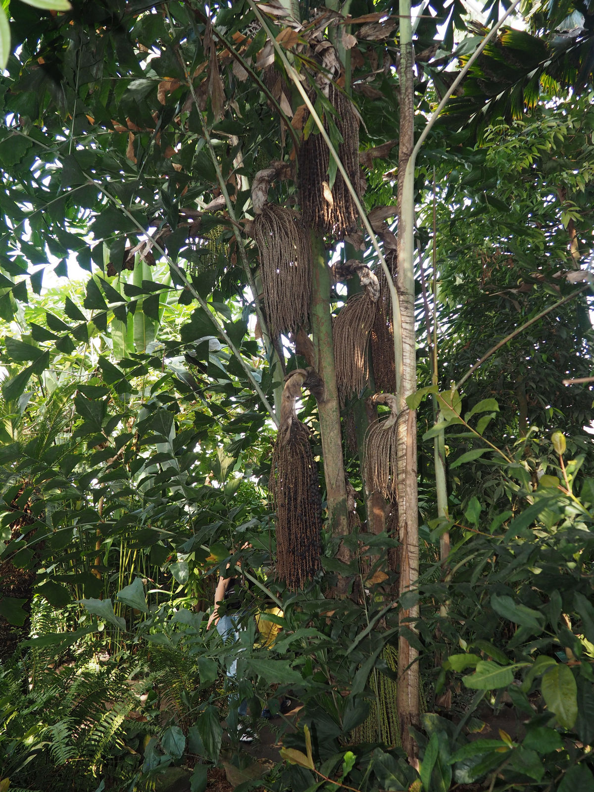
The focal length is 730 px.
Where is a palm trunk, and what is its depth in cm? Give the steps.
Position in the image: (327, 402)
Edge pixels: (315, 237), (343, 592)
Size in the image = √((343 - 315)² + (592 - 237)²) = 356 px
Actual size ≈ 235.7 cm
Distance from the camera = focal length · actual size / size in the image = 730 · 235.7 / 356 = 483.3 cm
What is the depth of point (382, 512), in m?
4.956
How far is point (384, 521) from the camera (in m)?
4.975
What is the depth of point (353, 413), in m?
5.370
